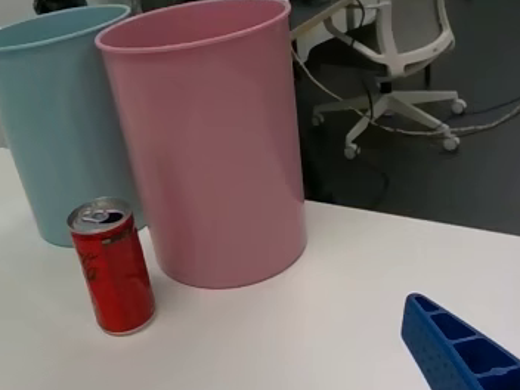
- Is it the light blue bin located at [58, 114] or the pink bin located at [209, 136] that's farther from the camera?
A) the light blue bin
B) the pink bin
- A
- The pink bin located at [209, 136] — how wide is it in reality?
A) 14.3 cm
B) 10.0 cm
- A
- What distance is there between the can located at [114, 265] and the pink bin located at [209, 136]?
A) 12.3 cm
B) 26.7 cm
C) 58.2 cm
- A
- Edge to edge, how wide is the can located at [114, 265]?
A) 4.9 cm
B) 2.7 cm
C) 1.5 cm
- A
- the depth at the can located at [114, 265]?
A) 44.9 cm
B) 24.7 cm
- A
- larger object among the can located at [114, 265] and the pink bin located at [209, 136]?
A) the can
B) the pink bin
- B
